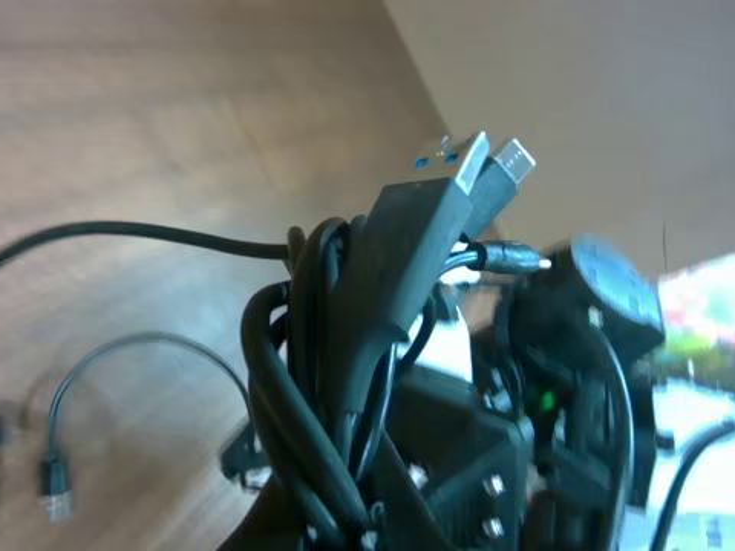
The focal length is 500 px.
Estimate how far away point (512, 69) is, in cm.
74.9
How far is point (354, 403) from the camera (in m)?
0.086
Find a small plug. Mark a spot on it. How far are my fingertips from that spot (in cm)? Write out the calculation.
Where the fingertips would meet: at (338, 452), depth ≈ 9.5 cm
Small plug: at (55, 482), depth ≈ 26.0 cm
Ahead = object depth - fingertip depth = 26.0 - 9.5 = 16.5 cm
Right of the fingertips ≈ -15.1 cm
Down from the fingertips ≈ 7.5 cm
Total distance = √(ahead² + right² + down²) = √(16.5² + (-15.1)² + 7.5²) = 23.6 cm
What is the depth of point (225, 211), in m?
0.408
